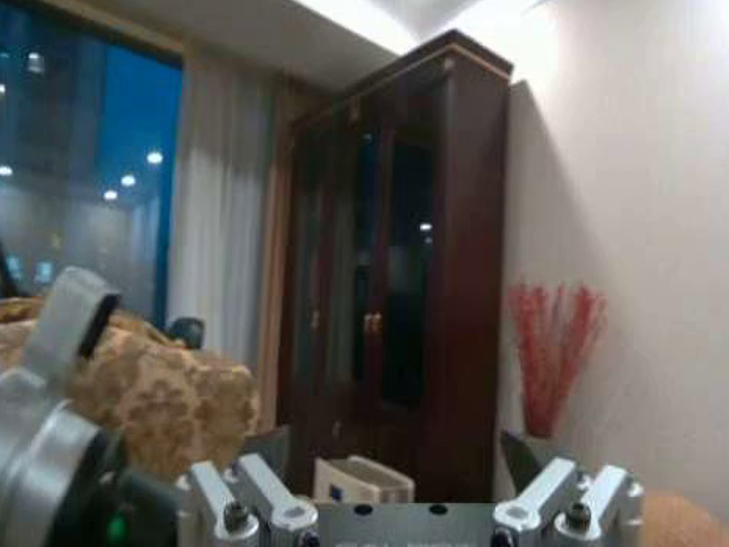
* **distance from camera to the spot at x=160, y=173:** 9.4 ft
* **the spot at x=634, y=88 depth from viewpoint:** 6.0 ft
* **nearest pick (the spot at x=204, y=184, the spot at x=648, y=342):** The spot at x=648, y=342
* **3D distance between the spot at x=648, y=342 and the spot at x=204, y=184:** 7.5 ft
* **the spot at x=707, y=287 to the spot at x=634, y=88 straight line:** 1.9 ft
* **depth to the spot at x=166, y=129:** 9.5 ft
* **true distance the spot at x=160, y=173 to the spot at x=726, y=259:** 8.7 ft
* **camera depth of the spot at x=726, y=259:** 5.0 ft
